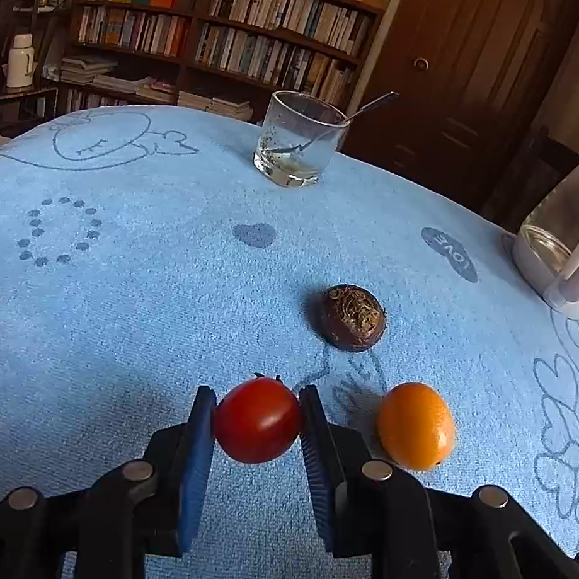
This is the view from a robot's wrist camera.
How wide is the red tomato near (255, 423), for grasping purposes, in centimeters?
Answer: 2.6 centimeters
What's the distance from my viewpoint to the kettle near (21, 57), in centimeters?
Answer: 119.3 centimeters
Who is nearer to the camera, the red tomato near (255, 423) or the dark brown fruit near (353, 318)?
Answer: the red tomato
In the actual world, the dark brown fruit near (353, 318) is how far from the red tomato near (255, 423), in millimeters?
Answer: 116 millimeters
